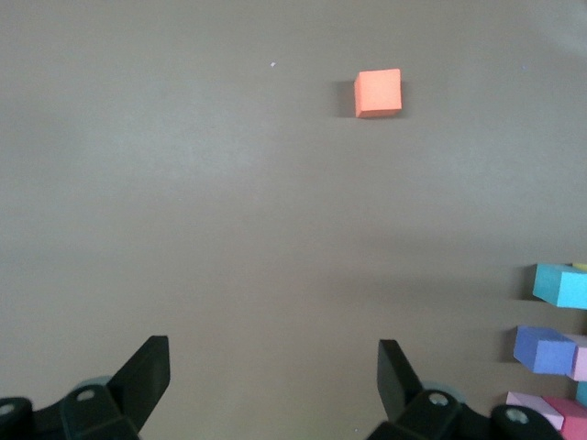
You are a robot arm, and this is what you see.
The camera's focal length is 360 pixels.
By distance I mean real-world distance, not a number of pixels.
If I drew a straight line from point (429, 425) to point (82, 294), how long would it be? 710 mm
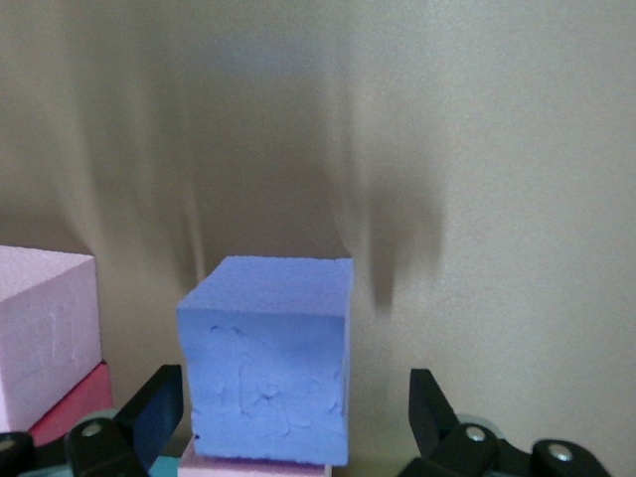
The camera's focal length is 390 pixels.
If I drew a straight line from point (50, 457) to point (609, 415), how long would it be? 236 mm
